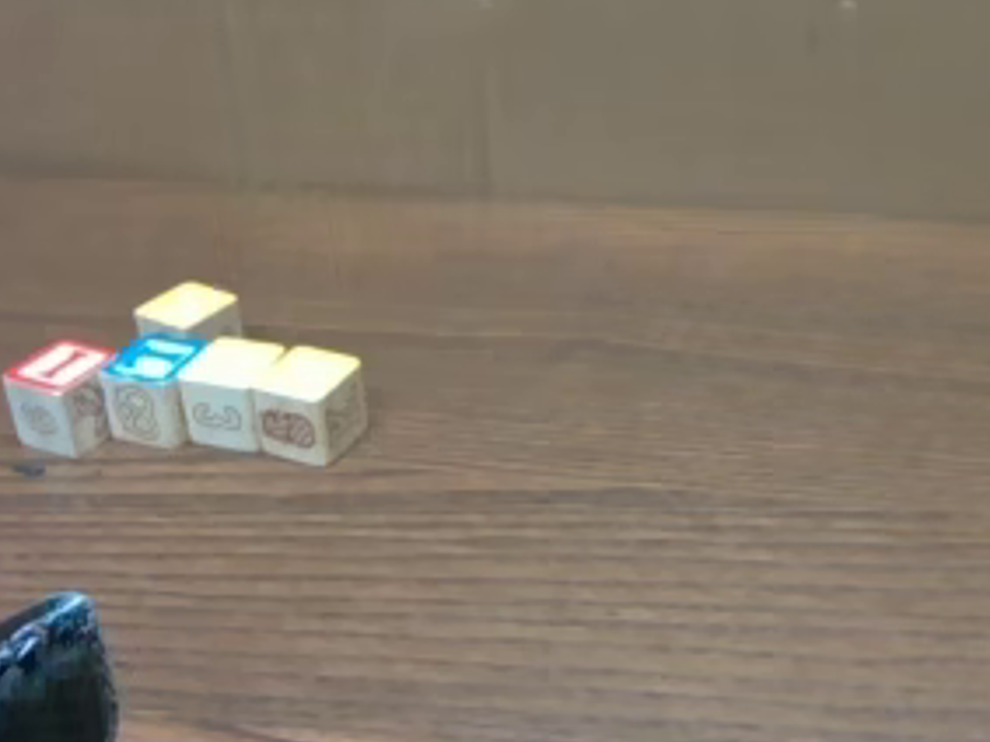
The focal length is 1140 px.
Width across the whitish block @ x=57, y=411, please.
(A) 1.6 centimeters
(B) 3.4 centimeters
B
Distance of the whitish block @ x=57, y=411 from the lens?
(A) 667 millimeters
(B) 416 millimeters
B
